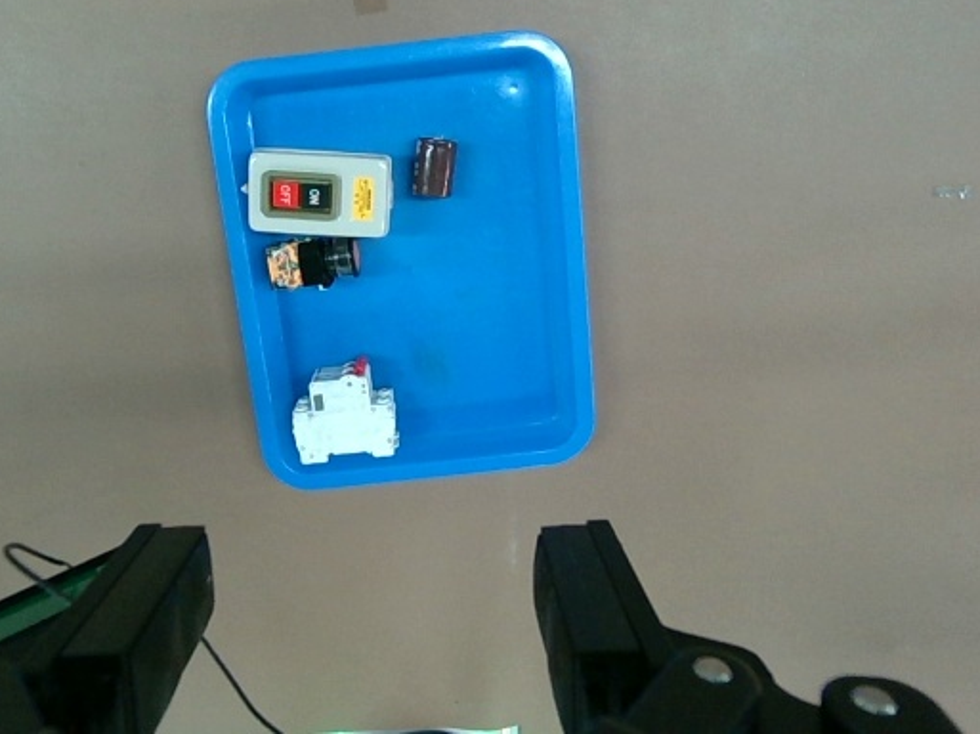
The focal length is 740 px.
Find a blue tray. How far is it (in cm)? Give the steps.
Pixel: (467, 302)
Edge pixels: (384, 45), (432, 477)
Span in the image = √((432 − 384)² + (477 − 45)²) = 435 px
Real span ≈ 33.2 cm
Depth = focal length × real span ÷ span in the image = 740 × 33.2 ÷ 435 = 56.5 cm
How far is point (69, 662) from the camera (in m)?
0.116
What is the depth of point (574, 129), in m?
0.535
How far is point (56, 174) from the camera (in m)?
0.564
